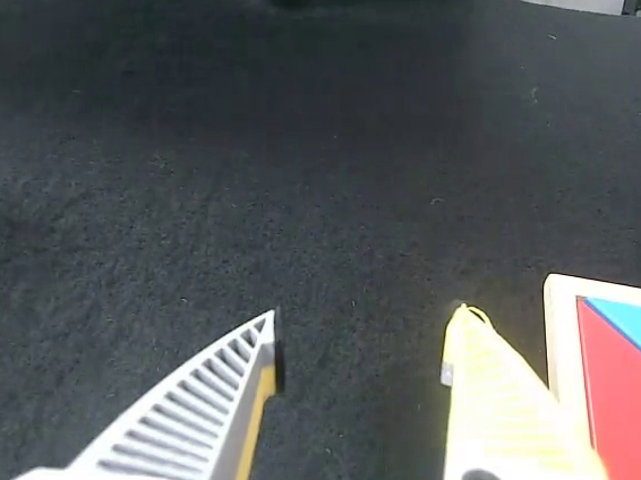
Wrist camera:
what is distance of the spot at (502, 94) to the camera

30.8cm

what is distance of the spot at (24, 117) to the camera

30.4cm

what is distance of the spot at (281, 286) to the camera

22.9cm

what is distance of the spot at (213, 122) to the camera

29.9cm

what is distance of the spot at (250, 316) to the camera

21.9cm

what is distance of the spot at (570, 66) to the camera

32.4cm

